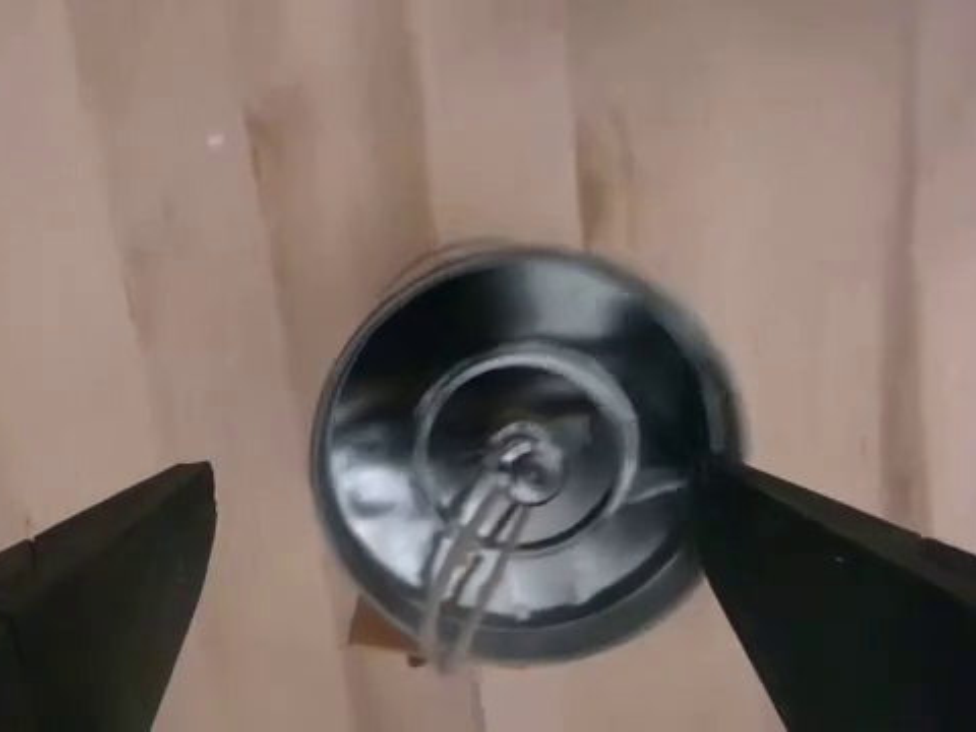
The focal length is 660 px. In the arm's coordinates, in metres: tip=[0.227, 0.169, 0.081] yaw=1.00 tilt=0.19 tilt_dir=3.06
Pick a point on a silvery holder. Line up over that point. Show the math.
Silvery holder: at (513, 478)
Spot straight below the gripper: (459, 464)
Gap right in the picture: about 0.010 m
Gap up in the picture: about -0.002 m
Picture right, in the arm's axes = (cos(yaw), sin(yaw)) = (cos(1.00), sin(1.00)) = (0.540, 0.841)
Picture up, in the arm's axes = (-sin(yaw), cos(yaw)) = (-0.841, 0.540)
Move = gap right * picture right + gap up * picture up = 0.010 * (0.540, 0.841) + (-0.002) * (-0.841, 0.540) = (0.007, 0.007) m
New position = tip + move = (0.227, 0.169) + (0.007, 0.007) = (0.234, 0.176) m
Distance to move = sqrt(0.007^2 + 0.007^2) = 0.010 m
Lined up before the move (within 0.02 m)? 0.010 < 0.02, so yes
